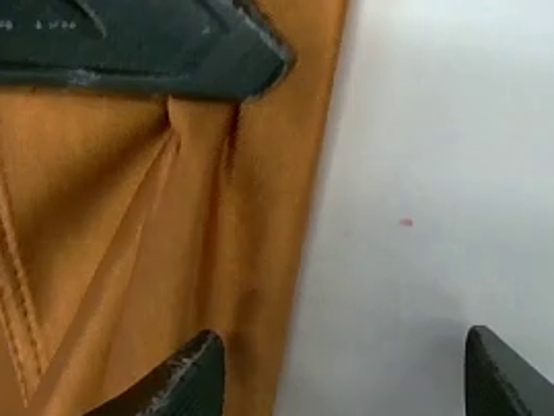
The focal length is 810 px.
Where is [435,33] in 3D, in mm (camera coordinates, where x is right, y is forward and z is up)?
(31, 155, 33)

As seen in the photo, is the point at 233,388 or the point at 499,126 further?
the point at 233,388

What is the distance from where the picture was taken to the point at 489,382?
12.4cm

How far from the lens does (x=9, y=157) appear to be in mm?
170

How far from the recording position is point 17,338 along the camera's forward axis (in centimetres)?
18.6

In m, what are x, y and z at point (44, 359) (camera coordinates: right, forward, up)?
(-0.053, 0.188, -0.035)

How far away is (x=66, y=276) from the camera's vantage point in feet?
0.601

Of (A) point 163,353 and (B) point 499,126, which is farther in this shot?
(A) point 163,353

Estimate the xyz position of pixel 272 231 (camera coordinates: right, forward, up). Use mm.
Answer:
(-1, 165, -5)

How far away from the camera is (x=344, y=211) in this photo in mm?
164

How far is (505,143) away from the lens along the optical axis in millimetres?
148

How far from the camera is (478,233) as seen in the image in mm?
150

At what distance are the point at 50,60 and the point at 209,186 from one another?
3.8cm

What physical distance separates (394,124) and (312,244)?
30 mm

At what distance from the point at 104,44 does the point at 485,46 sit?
0.071 m

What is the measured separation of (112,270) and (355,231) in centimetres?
5.4

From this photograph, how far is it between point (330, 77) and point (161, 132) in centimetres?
3.8

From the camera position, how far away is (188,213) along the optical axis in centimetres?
16.7

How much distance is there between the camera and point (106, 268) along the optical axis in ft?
0.586

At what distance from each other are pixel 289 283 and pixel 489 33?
6.3 centimetres
